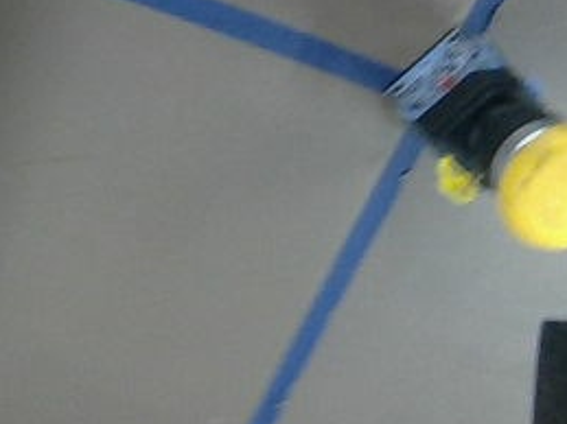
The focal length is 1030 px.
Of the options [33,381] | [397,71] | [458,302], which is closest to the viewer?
[397,71]

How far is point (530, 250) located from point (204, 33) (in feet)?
0.507

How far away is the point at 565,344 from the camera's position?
0.142 metres

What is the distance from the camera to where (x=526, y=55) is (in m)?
0.349

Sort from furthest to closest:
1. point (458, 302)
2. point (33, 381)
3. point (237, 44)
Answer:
point (458, 302), point (33, 381), point (237, 44)

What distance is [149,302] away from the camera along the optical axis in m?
0.356

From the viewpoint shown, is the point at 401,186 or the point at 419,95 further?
the point at 401,186

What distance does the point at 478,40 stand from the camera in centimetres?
33.9

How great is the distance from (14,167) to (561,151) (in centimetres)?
16.1

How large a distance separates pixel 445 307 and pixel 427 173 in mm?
59

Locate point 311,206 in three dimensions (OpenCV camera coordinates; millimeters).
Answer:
(9, -2, 355)

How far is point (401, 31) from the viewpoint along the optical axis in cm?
33.1

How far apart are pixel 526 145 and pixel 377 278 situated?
0.112m

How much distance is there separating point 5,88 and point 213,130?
6.8 centimetres

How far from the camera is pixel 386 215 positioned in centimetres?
36.6

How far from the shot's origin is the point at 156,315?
1.181 ft

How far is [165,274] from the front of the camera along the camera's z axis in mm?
352

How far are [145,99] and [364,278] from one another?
110 millimetres

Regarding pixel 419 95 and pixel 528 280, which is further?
pixel 528 280

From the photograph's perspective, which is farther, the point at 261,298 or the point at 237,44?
the point at 261,298

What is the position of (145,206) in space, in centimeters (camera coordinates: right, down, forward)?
(-4.5, -0.2, 33.7)

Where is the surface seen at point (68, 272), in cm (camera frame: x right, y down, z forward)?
(-7.2, 2.0, 34.1)

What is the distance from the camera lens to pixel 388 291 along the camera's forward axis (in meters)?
0.383
